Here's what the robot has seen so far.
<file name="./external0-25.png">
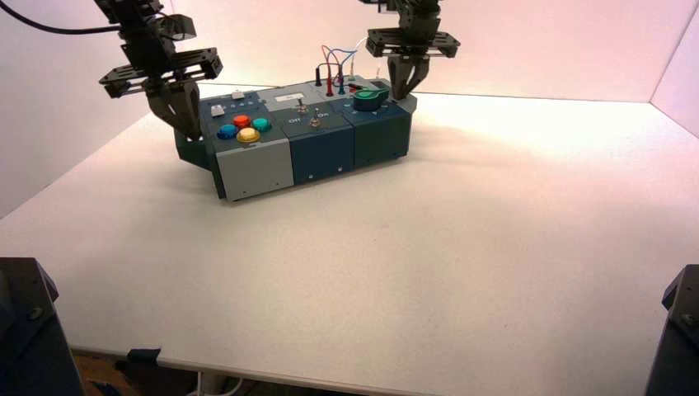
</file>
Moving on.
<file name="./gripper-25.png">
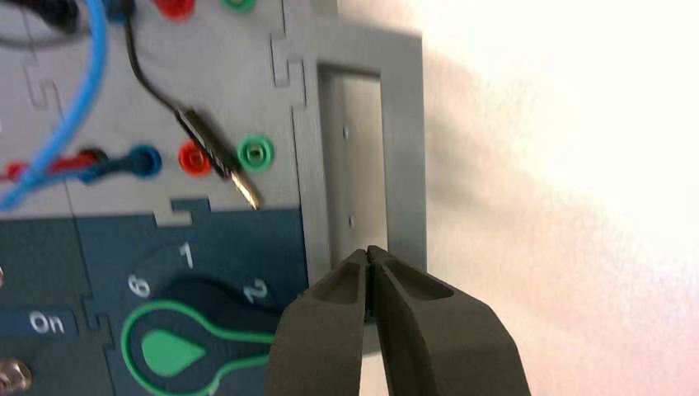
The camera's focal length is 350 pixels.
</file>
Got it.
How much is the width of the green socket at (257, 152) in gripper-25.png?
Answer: 0.014 m
